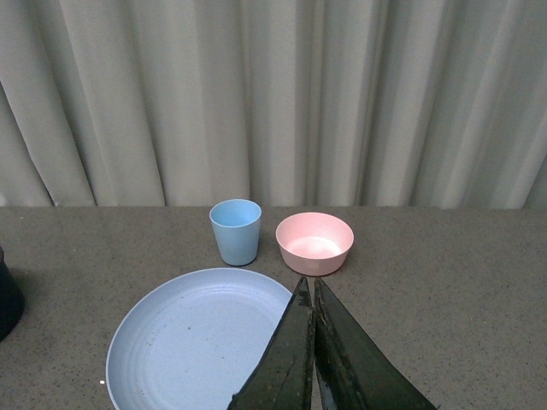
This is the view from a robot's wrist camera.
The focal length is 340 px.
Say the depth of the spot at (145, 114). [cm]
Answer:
60.0 cm.
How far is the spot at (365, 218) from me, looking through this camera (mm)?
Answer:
652 mm.
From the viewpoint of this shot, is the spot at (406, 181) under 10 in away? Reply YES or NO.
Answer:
NO.
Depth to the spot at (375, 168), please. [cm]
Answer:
67.2 cm.
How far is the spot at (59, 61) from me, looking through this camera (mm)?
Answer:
556 mm.
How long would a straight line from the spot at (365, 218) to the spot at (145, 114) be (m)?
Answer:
0.445 m.
